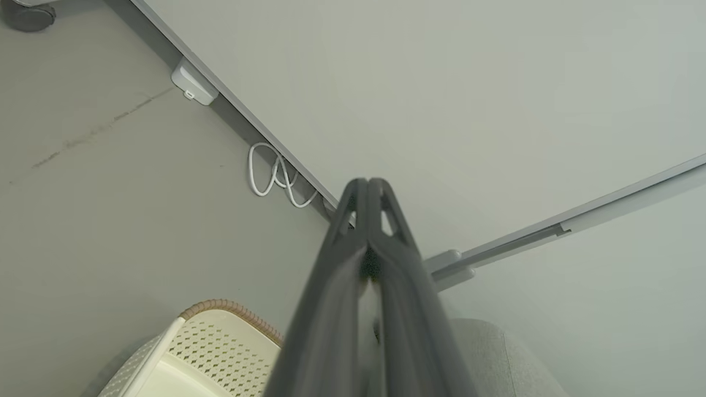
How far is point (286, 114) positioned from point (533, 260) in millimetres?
721

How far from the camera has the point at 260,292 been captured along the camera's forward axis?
2.309 feet

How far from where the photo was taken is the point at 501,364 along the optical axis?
607 mm

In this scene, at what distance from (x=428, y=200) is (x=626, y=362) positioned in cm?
89.9

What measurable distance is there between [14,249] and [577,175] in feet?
3.126

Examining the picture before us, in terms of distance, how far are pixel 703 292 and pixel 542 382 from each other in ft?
2.091

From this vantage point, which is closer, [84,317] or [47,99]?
[84,317]

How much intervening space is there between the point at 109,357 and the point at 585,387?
1421mm

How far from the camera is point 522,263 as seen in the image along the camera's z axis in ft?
3.067

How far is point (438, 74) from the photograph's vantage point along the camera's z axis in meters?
0.656

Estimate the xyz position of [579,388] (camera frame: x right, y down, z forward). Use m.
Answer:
(0.796, 0.669, 1.242)

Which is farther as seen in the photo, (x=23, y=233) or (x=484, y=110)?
(x=484, y=110)

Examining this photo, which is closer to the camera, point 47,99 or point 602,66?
point 47,99

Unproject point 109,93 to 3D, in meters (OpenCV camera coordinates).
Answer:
(-0.418, -0.182, 0.620)

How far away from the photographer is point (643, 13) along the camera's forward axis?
1.741ft

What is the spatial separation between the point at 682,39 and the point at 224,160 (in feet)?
2.921

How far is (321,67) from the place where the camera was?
0.685m

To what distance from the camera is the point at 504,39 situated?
597 millimetres

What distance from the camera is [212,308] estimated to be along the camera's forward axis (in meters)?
0.437

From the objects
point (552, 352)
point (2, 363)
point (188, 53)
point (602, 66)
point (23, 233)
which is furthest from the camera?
point (552, 352)

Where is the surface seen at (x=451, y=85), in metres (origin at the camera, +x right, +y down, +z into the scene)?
(0.191, -0.220, 0.666)

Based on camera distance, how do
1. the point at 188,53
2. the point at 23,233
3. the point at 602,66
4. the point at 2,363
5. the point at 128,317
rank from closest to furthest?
the point at 2,363
the point at 23,233
the point at 128,317
the point at 602,66
the point at 188,53

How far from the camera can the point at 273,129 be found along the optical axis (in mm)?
791
